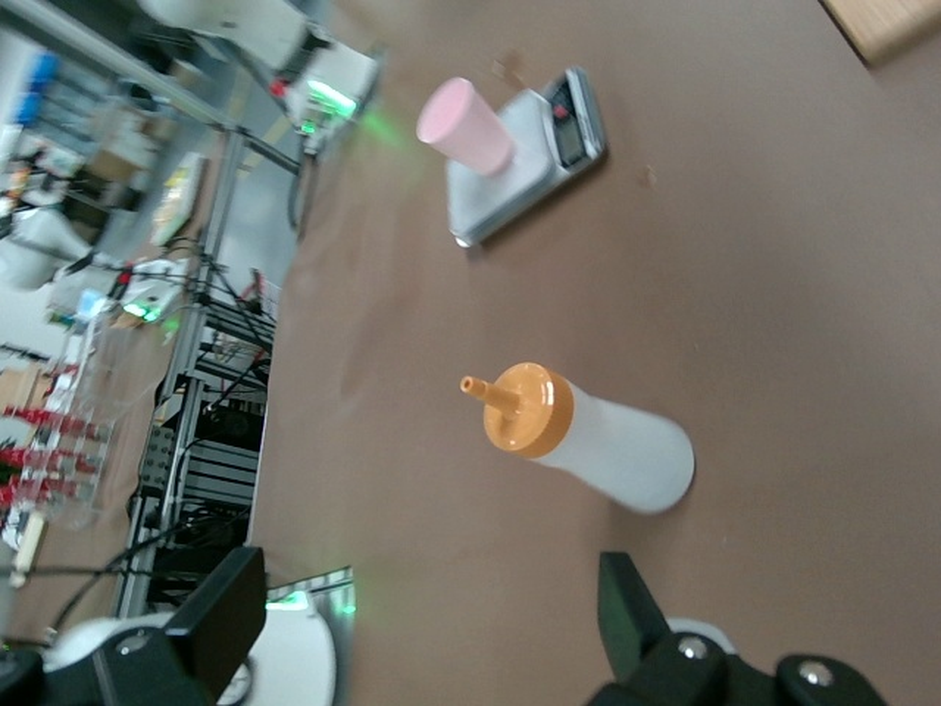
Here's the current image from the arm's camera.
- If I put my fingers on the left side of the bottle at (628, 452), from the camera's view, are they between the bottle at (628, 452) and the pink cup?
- yes
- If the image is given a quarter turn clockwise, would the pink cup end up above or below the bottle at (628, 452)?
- above
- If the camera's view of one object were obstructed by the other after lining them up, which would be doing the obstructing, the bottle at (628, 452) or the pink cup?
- the bottle
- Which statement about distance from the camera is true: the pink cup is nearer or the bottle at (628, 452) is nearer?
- the bottle is nearer
